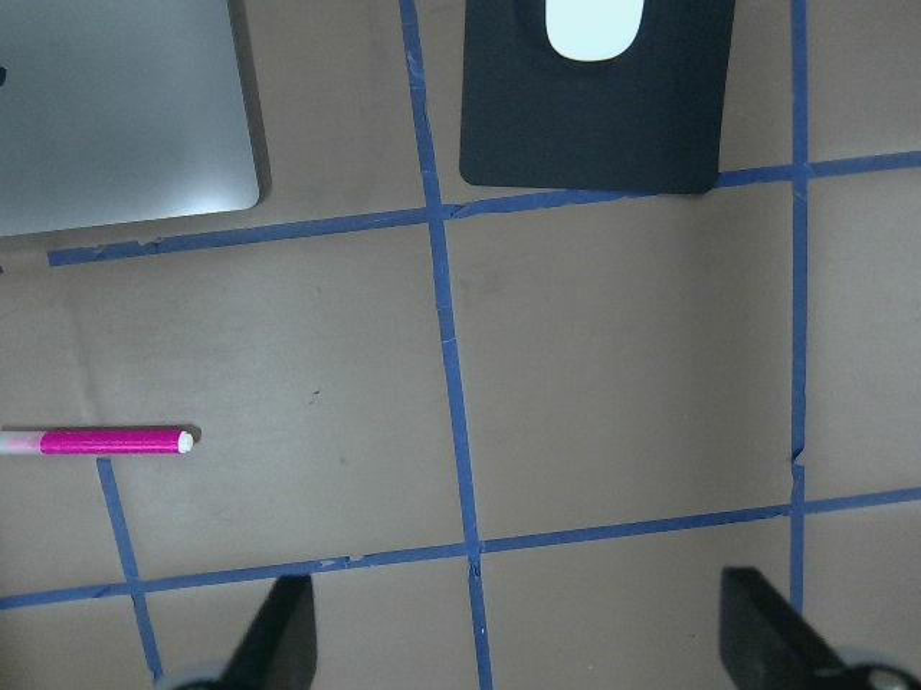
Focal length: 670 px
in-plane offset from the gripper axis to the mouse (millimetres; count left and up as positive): [-66, 228]
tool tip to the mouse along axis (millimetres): 261
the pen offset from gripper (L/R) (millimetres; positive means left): 257
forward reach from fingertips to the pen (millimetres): 284
